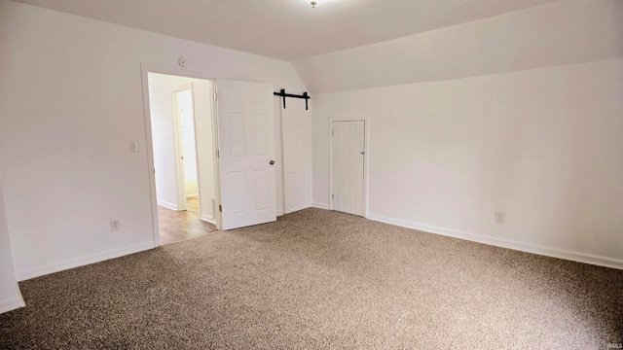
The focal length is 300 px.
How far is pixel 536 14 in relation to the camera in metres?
2.82

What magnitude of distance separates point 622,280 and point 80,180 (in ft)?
17.1

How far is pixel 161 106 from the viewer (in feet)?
18.0

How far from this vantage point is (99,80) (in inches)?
123

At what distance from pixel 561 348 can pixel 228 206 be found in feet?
12.0

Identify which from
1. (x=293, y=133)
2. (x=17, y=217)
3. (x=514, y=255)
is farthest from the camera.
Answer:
(x=293, y=133)

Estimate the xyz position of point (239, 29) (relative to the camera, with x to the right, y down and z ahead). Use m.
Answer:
(-0.78, -1.59, 3.32)

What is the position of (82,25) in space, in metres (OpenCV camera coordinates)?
(-2.25, -1.47, 2.99)

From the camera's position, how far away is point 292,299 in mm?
2459

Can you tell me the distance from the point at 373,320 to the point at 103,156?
3.10 meters

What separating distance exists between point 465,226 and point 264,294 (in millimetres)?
2737

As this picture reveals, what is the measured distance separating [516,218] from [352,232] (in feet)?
6.33

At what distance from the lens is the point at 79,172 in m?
3.08

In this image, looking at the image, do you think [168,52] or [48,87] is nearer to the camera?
[48,87]

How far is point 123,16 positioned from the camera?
2955mm

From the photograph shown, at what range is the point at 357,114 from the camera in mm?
4832

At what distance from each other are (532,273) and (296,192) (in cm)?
344

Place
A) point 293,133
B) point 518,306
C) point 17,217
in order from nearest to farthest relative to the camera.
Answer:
point 518,306 < point 17,217 < point 293,133

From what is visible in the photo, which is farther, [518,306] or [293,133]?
[293,133]

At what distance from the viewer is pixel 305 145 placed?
17.7ft

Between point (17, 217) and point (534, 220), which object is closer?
point (17, 217)

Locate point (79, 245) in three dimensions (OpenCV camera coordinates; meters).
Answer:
(-2.38, 0.72, 3.12)

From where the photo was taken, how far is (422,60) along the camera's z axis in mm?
3779
